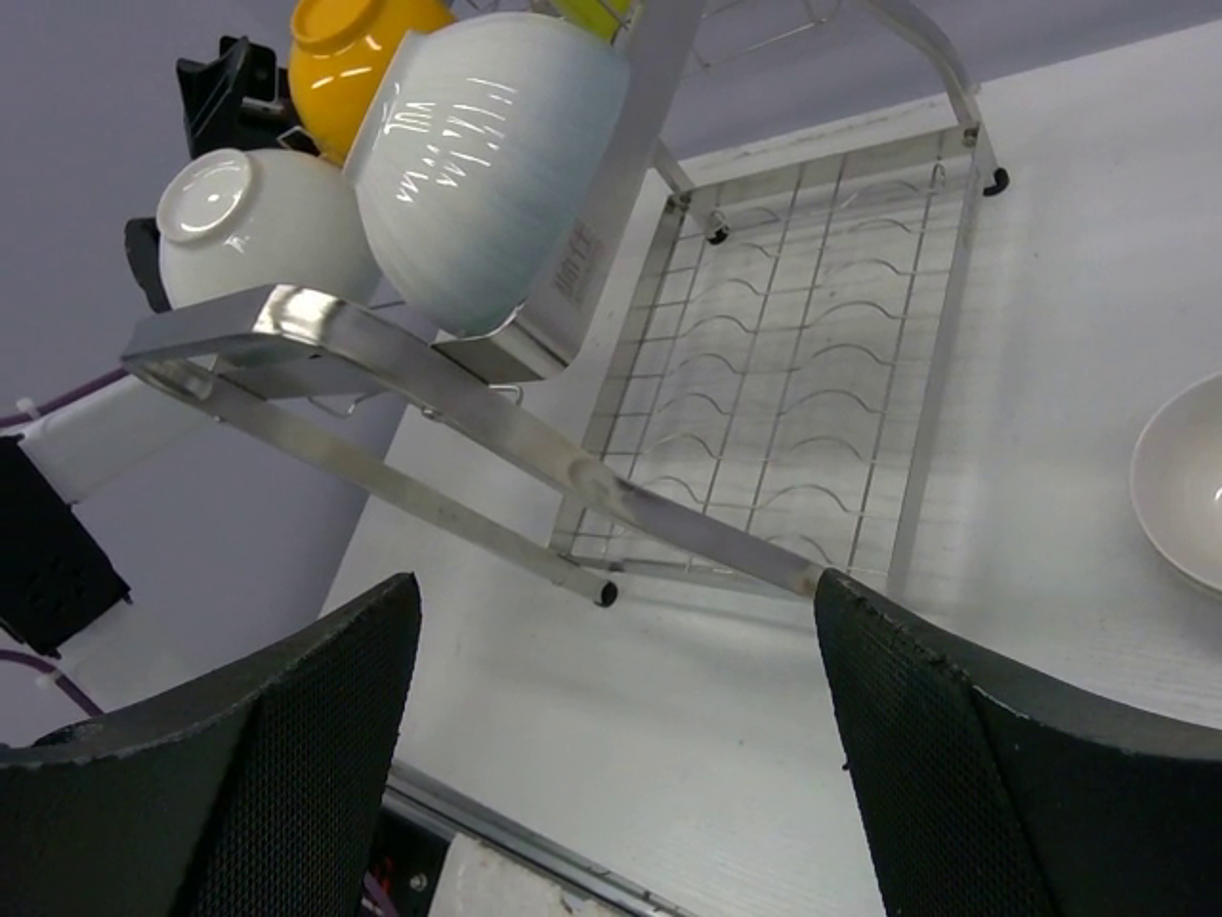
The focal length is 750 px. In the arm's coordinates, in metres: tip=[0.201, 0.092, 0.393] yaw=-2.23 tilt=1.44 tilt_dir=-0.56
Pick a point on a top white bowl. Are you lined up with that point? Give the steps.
Top white bowl: pixel (1177, 457)
Going straight down, the gripper lands at: (1029, 780)
Error right in the picture: about 0.117 m
Error up in the picture: about 0.138 m
Picture right, in the arm's axes = (cos(yaw), sin(yaw)) = (cos(-2.23), sin(-2.23)) = (-0.612, -0.790)
Picture up, in the arm's axes = (-sin(yaw), cos(yaw)) = (0.790, -0.612)
Move = error right * picture right + error up * picture up = 0.117 * (-0.612, -0.790) + 0.138 * (0.790, -0.612) = (0.037, -0.177) m
Target = tip + move = (0.201, 0.092) + (0.037, -0.177) = (0.238, -0.085) m
Distance to move = sqrt(0.037^2 + (-0.177)^2) = 0.181 m
Lined up (within 0.02 m)? 0.181 >= 0.02, so no
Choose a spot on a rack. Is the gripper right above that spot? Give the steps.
Rack: pixel (753, 453)
Going straight down, the gripper lands at: (1029, 780)
Error right in the picture: about -0.126 m
Error up in the picture: about 0.233 m
Picture right, in the arm's axes = (cos(yaw), sin(yaw)) = (cos(-2.23), sin(-2.23)) = (-0.612, -0.790)
Picture up, in the arm's axes = (-sin(yaw), cos(yaw)) = (0.790, -0.612)
Move = error right * picture right + error up * picture up = -0.126 * (-0.612, -0.790) + 0.233 * (0.790, -0.612) = (0.261, -0.043) m
Target = tip + move = (0.201, 0.092) + (0.261, -0.043) = (0.462, 0.049) m
Distance to move = sqrt(0.261^2 + (-0.043)^2) = 0.265 m
Lined up (within 0.02 m)? 0.265 >= 0.02, so no
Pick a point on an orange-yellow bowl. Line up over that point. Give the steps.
Orange-yellow bowl: pixel (346, 39)
Going straight down, the gripper lands at: (1029, 780)
Error right in the picture: about -0.163 m
Error up in the picture: about 0.321 m
Picture right, in the arm's axes = (cos(yaw), sin(yaw)) = (cos(-2.23), sin(-2.23)) = (-0.612, -0.790)
Picture up, in the arm's axes = (-sin(yaw), cos(yaw)) = (0.790, -0.612)
Move = error right * picture right + error up * picture up = -0.163 * (-0.612, -0.790) + 0.321 * (0.790, -0.612) = (0.353, -0.068) m
Target = tip + move = (0.201, 0.092) + (0.353, -0.068) = (0.554, 0.024) m
Distance to move = sqrt(0.353^2 + (-0.068)^2) = 0.359 m
Lined up before moving (within 0.02 m)? 0.359 >= 0.02, so no
